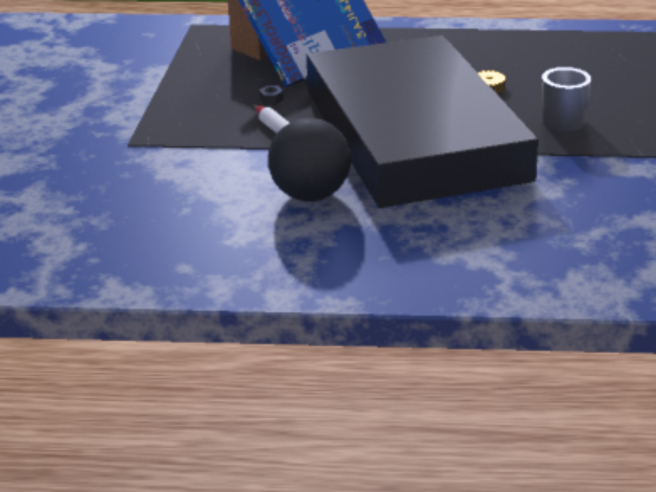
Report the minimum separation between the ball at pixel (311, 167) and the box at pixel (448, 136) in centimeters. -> 1.2
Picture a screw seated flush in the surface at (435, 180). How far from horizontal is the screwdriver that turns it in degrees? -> 0
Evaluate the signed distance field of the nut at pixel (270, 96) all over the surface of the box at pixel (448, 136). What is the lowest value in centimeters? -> 2.6
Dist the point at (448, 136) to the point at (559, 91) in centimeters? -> 13.2
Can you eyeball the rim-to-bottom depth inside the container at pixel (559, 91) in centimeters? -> 4.0
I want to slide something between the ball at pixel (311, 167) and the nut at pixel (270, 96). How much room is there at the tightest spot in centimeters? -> 14.0
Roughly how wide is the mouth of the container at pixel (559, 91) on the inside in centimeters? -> 3.5
